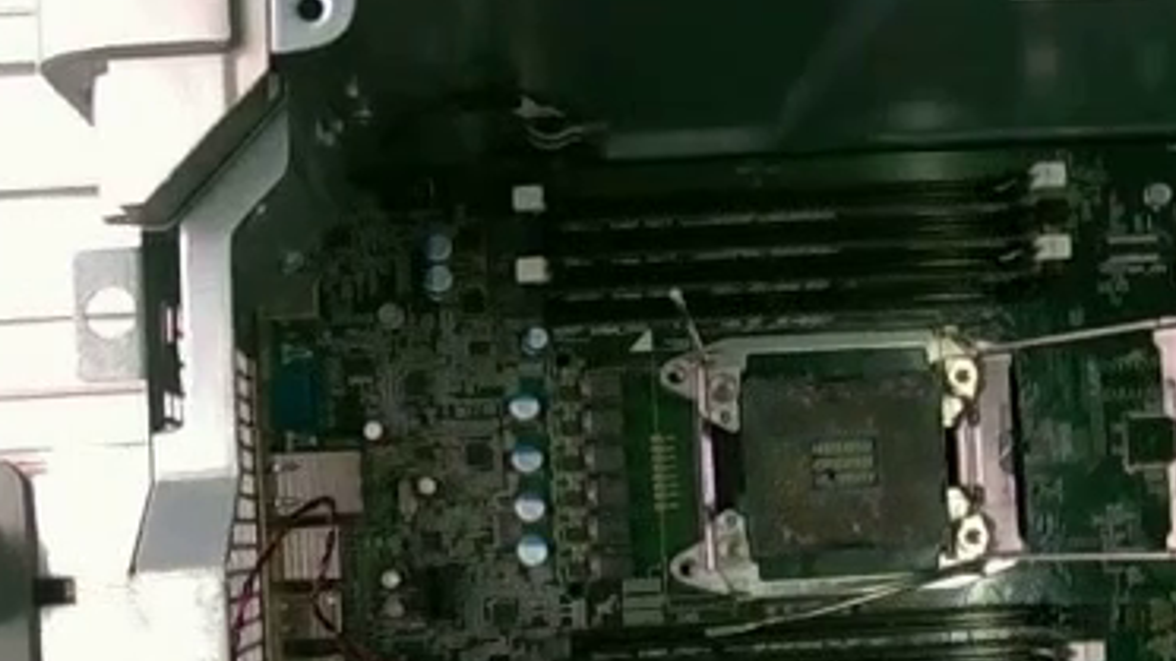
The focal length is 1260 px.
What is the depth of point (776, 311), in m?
0.364
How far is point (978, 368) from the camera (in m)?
0.360
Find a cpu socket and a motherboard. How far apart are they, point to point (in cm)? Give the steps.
Cpu socket: pixel (858, 450), depth ≈ 36.3 cm
Motherboard: pixel (795, 561), depth ≈ 36.2 cm
Difference in the image plane ≈ 3.7 cm
Depth difference = 36.3 − 36.2 = 0.1 cm
Distance = √(difference in the image plane² + depth difference²) = √(3.7² + 0.1²) = 3.7 cm
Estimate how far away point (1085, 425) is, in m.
0.367
